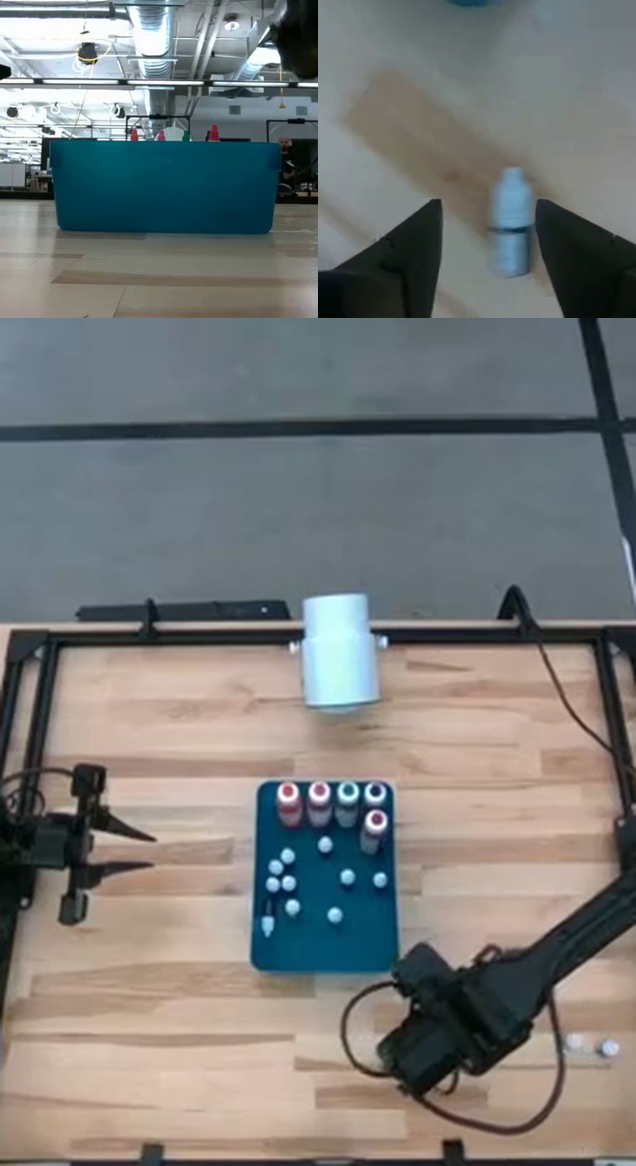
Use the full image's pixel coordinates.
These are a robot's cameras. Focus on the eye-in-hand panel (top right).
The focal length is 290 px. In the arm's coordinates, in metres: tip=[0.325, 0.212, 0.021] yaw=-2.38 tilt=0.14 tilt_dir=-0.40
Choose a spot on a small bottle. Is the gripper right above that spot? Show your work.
Small bottle: at (512, 220)
Where the gripper would land: (487, 183)
Error right in the image ≈ 0.011 m
Error up in the image ≈ -0.012 m
Image right, in the arm's axes = (cos(yaw), sin(yaw)) = (cos(-2.38), sin(-2.38)) = (-0.724, -0.690)
Image up, in the arm's axes = (-sin(yaw), cos(yaw)) = (0.690, -0.724)
Move = error right × image right + error up × image up = 0.011 × (-0.724, -0.690) + (-0.012) × (0.690, -0.724) = (-0.016, 0.001) m
Goal = tip + move = (0.325, 0.212) + (-0.016, 0.001) = (0.309, 0.213) m
Length of the move = √((-0.016)² + 0.001²) = 0.016 m
Lined up (within 0.02 m)? 0.016 < 0.02, so yes
